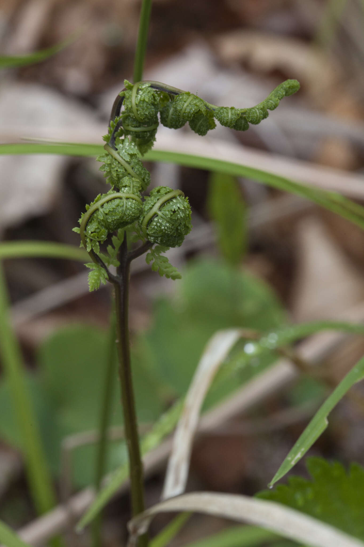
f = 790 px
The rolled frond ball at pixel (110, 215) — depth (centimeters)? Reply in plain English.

16.4 cm or so.

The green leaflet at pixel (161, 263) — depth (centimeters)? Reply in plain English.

17.6 cm or so.

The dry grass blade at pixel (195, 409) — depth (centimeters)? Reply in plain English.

23.7 cm or so.

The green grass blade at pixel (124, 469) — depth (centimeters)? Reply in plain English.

23.2 cm or so.

